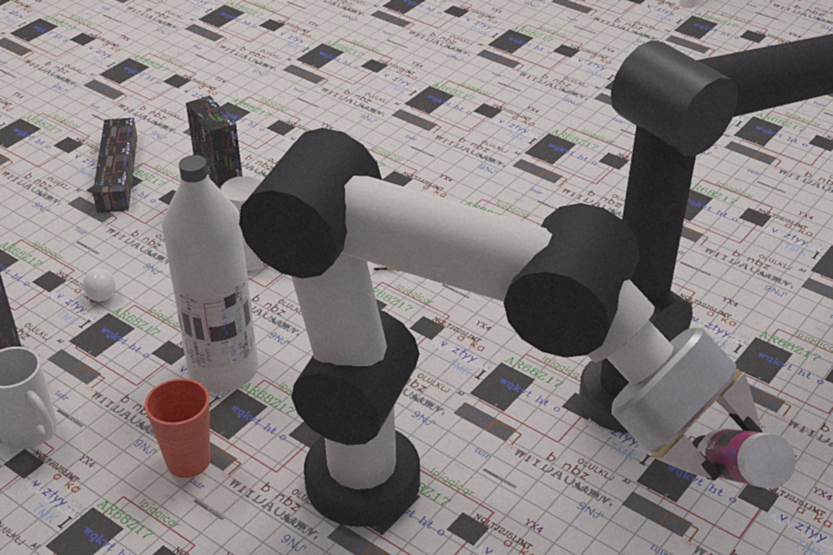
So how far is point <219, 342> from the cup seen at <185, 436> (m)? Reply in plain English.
The direct distance between point <219, 342> and the cup seen at <185, 436> works out to 0.15 m.

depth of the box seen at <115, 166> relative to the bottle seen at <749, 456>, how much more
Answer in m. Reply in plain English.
Taking the bottle seen at <749, 456> as the reference, the box seen at <115, 166> is farther away by 0.74 m.

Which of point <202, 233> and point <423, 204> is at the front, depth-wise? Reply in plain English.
Of point <202, 233> and point <423, 204>, the one in front from the camera's view is point <423, 204>.

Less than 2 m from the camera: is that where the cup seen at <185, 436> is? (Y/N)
Y

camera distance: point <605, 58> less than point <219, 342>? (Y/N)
N

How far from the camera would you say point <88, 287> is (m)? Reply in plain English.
Seen from the camera, point <88, 287> lies at a depth of 1.67 m.

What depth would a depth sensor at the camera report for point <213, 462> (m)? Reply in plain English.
The depth at point <213, 462> is 1.48 m.

